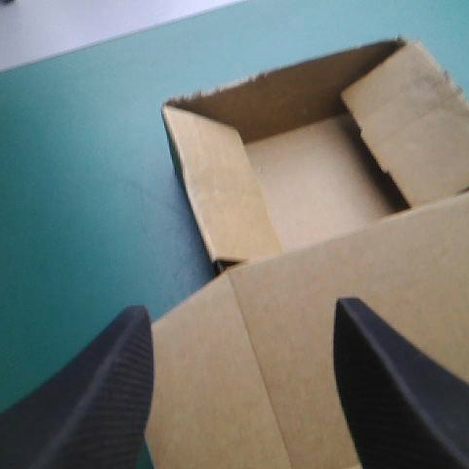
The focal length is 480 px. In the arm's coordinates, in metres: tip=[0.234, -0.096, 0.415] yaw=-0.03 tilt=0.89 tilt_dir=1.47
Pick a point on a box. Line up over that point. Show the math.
Box: at (338, 185)
Spot straight below the gripper: (212, 450)
Offset right in the picture ~ 0.142 m
Offset up in the picture ~ 0.262 m
Picture right, in the arm's axes = (cos(yaw), sin(yaw)) = (cos(-0.03), sin(-0.03)) = (1.000, -0.030)
Picture up, in the arm's axes = (-sin(yaw), cos(yaw)) = (0.030, 1.000)
Move = offset right * picture right + offset up * picture up = 0.142 * (1.000, -0.030) + 0.262 * (0.030, 1.000) = (0.150, 0.258) m
New position = tip + move = (0.234, -0.096) + (0.150, 0.258) = (0.384, 0.162) m
Length of the move = sqrt(0.150**2 + 0.258**2) = 0.298 m
Lined up already (within 0.02 m)? 0.298 >= 0.02, so no
